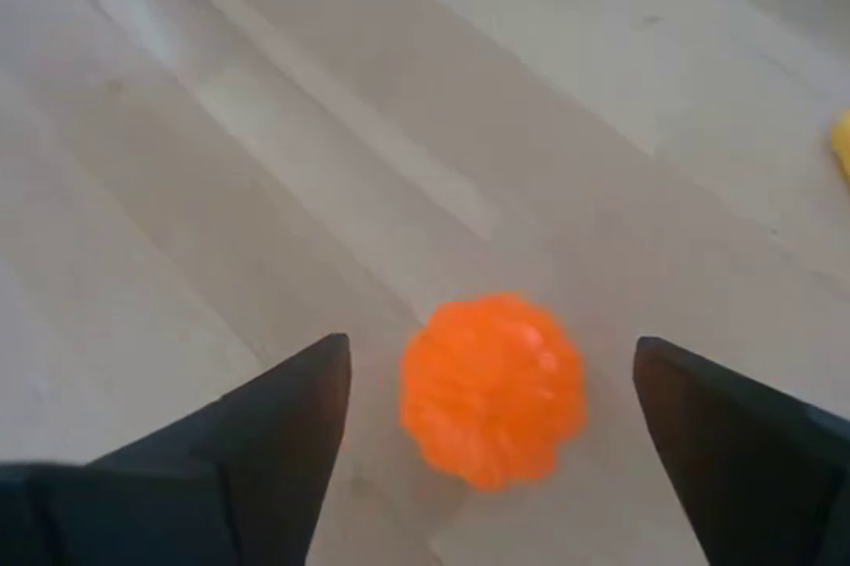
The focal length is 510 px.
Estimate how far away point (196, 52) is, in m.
0.217
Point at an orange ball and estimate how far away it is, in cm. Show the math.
Pixel: (491, 390)
Endpoints: (492, 295), (492, 489)
Size in pixels = 489 − 295 = 194 px
Physical size ≈ 5.2 cm
Distance from the camera = focal length × physical size / size in pixels = 510 × 5.2 / 194 = 13.7 cm
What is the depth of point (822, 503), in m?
0.062
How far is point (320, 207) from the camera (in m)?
0.189
